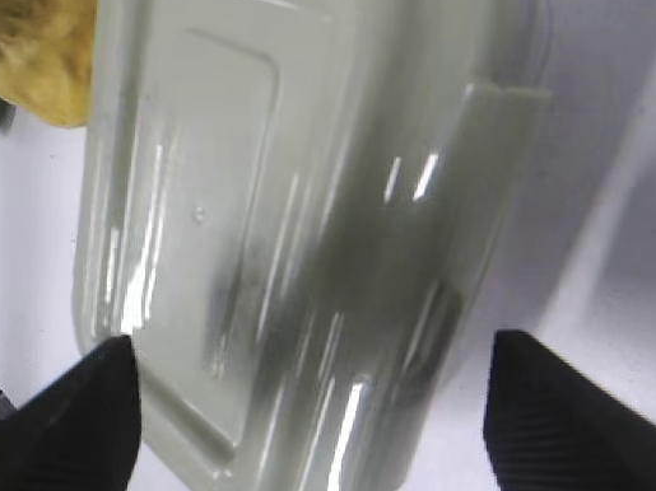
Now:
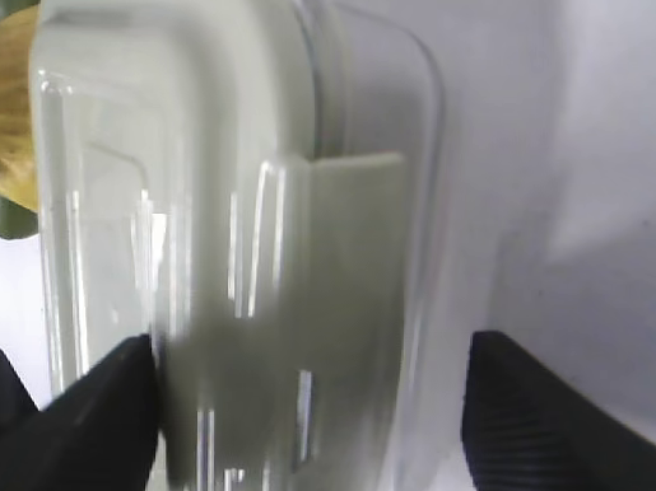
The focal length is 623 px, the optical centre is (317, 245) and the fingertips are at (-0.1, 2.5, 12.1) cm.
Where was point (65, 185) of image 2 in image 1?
[142, 70]
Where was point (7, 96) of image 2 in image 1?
out of view
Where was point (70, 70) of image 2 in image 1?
out of view
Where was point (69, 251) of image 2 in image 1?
[134, 141]
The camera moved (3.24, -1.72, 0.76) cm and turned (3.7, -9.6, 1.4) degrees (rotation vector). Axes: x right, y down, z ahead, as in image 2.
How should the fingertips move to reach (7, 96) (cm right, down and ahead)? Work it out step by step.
In image 1: out of view, so can't triangulate
Depth ≈ 16.9 cm
Right of the camera = (x - centre x) * depth / focal length = (7 - 317) * 16.9 / 623 = -8.4 cm
Down from the camera = (y - centre y) * depth / focal length = (96 - 245) * 16.9 / 623 = -4.0 cm
From the fingertips = (right, down, depth) - fingertips = (-8.4, -4.0, 16.9) - (-0.1, 2.5, 12.1) = (-8.3, -6.5, 4.8) cm
Is that point where the fingertips would close? no
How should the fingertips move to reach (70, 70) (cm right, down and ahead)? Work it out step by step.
In image 1: out of view, so can't triangulate
Depth ≈ 11.3 cm
Right of the camera = (x - centre x) * depth / focal length = (70 - 317) * 11.3 / 623 = -4.5 cm
Down from the camera = (y - centre y) * depth / focal length = (70 - 245) * 11.3 / 623 = -3.2 cm
From the fingertips = (right, down, depth) - fingertips = (-4.5, -3.2, 11.3) - (-0.1, 2.5, 12.1) = (-4.4, -5.7, -0.8) cm
Is that point where the fingertips would close? no
